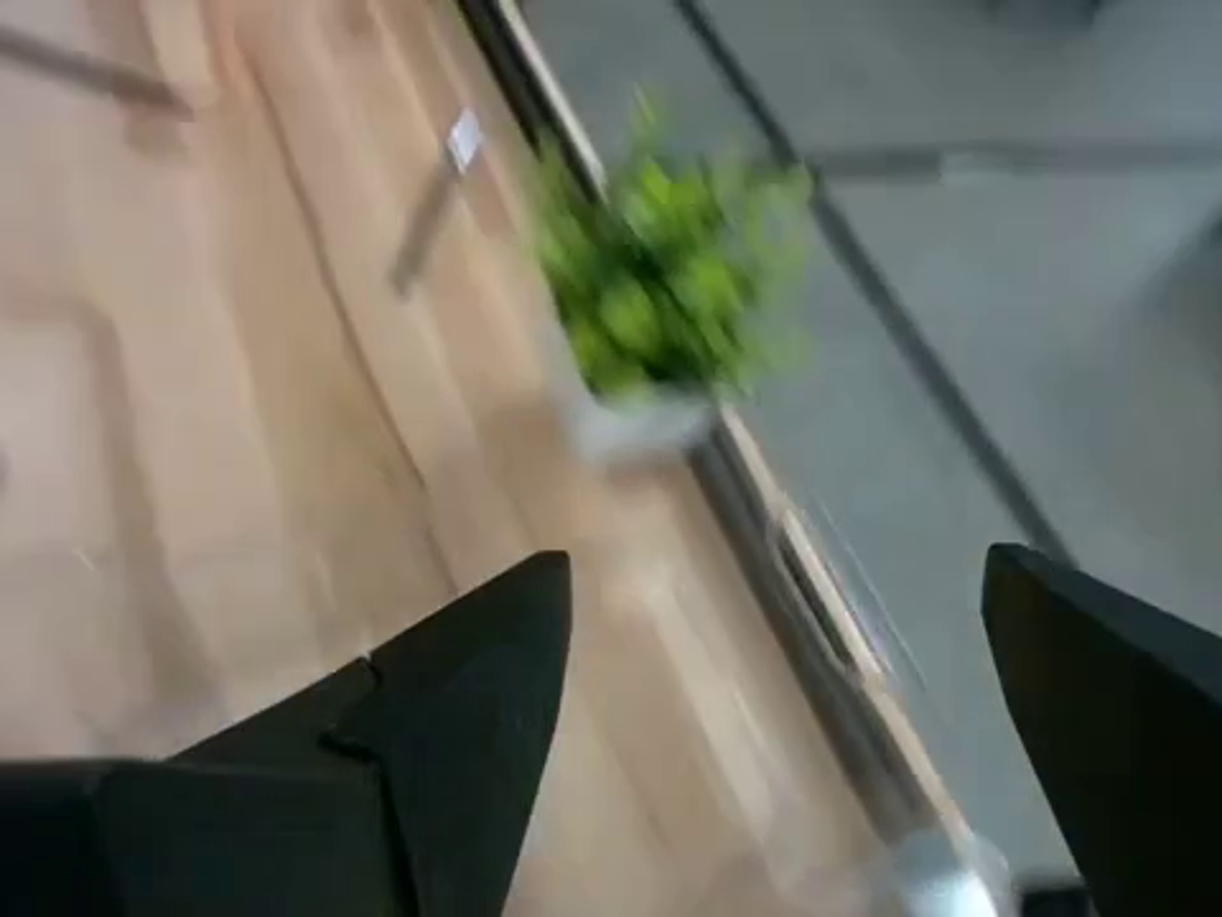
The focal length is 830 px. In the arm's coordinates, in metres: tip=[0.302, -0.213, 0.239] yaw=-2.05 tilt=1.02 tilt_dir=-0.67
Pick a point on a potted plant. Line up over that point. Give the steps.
Potted plant: pixel (647, 306)
Going straight down, the gripper lands at: (550, 888)
Offset right in the picture ≈ -0.004 m
Offset up in the picture ≈ 0.164 m
Picture right, in the arm's axes = (cos(yaw), sin(yaw)) = (cos(-2.05), sin(-2.05)) = (-0.461, -0.887)
Picture up, in the arm's axes = (-sin(yaw), cos(yaw)) = (0.887, -0.461)
Move = offset right × picture right + offset up × picture up = -0.004 × (-0.461, -0.887) + 0.164 × (0.887, -0.461) = (0.147, -0.072) m
New position = tip + move = (0.302, -0.213) + (0.147, -0.072) = (0.449, -0.285) m
Distance to move = √(0.147² + (-0.072)²) = 0.164 m
Already lined up (within 0.02 m)? 0.164 ≥ 0.02, so no
